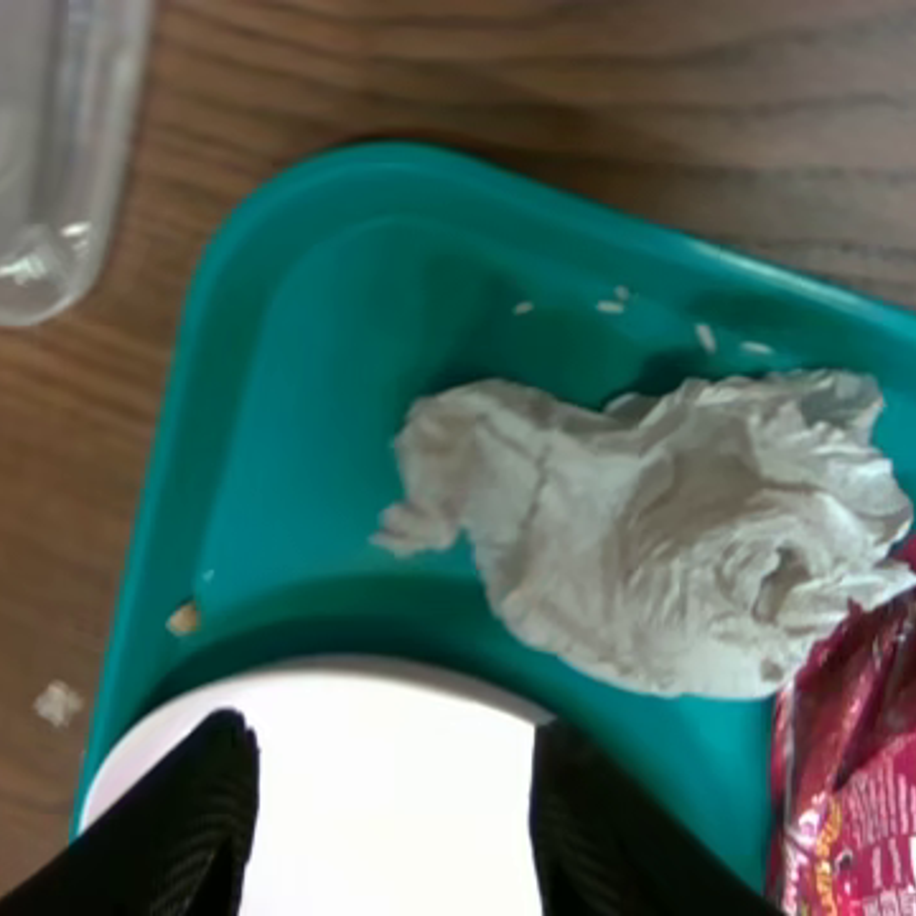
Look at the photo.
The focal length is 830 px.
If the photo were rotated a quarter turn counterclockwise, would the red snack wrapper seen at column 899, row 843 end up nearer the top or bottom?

Top.

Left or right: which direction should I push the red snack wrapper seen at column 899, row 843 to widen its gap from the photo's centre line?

Right.

